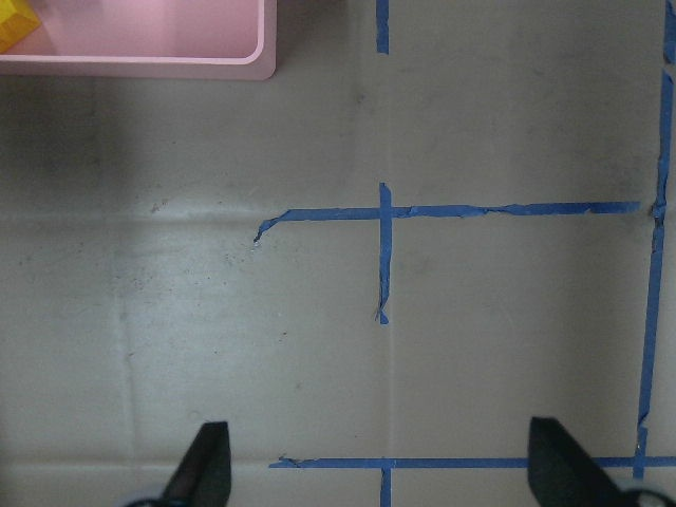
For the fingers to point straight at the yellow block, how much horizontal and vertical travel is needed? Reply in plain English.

The planar move that aligns the end effector with the yellow block is 27.1 cm to the left and 22.1 cm up.

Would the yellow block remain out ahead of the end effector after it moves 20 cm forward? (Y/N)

Y

